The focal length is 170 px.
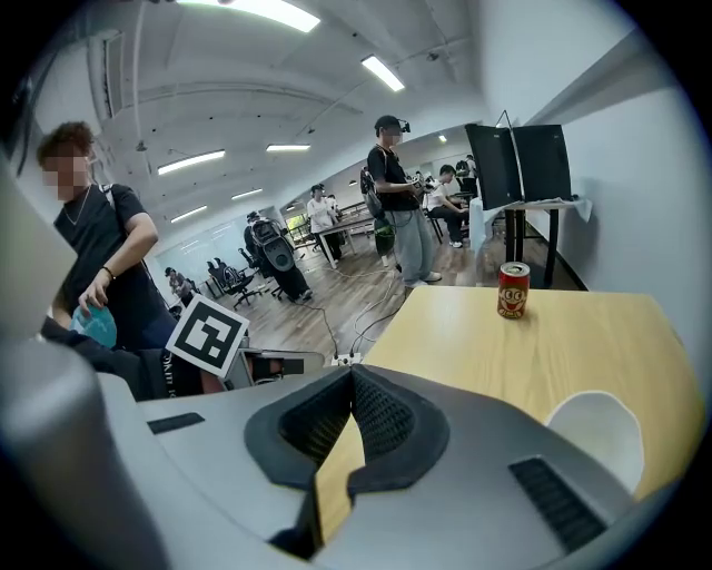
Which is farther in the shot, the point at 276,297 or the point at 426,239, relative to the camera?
the point at 276,297

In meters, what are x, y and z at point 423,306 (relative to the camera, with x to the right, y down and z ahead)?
(0.157, 0.058, 0.357)

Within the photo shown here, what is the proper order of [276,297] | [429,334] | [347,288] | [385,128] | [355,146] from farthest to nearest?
1. [355,146]
2. [276,297]
3. [347,288]
4. [385,128]
5. [429,334]

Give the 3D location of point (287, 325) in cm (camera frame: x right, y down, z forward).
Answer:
(-79.8, 54.4, 193.2)

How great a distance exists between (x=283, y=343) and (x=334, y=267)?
183.5 cm

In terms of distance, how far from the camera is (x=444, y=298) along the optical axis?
1.147 ft

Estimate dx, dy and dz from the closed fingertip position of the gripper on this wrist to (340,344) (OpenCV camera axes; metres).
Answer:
(-0.096, 0.485, 1.258)

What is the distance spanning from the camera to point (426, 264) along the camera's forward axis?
1608 millimetres

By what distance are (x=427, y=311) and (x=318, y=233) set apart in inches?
112.02

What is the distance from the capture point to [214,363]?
0.123m

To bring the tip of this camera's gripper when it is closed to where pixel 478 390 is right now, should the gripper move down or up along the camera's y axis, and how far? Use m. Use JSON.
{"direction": "down", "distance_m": 0.089}

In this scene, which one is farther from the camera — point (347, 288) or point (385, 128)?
point (347, 288)

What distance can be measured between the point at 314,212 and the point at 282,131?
9.187 ft

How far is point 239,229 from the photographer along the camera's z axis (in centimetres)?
501.0

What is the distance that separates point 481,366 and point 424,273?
5.162ft

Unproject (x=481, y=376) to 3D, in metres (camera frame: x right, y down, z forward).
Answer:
(0.175, 0.131, 0.178)

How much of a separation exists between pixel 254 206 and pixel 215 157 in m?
3.061

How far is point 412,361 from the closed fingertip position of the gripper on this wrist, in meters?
0.191

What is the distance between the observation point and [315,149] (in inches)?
170.11

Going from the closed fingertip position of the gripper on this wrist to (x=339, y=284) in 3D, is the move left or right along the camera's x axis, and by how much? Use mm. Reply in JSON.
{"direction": "left", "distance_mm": 190}

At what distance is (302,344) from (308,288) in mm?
1042

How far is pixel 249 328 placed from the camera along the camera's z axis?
2.169 m

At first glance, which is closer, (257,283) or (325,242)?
(325,242)

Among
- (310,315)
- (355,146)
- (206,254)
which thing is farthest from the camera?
(206,254)

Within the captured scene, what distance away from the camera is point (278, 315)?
2.245 metres

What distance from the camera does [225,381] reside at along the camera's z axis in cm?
12.4

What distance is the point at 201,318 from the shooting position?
0.131 metres
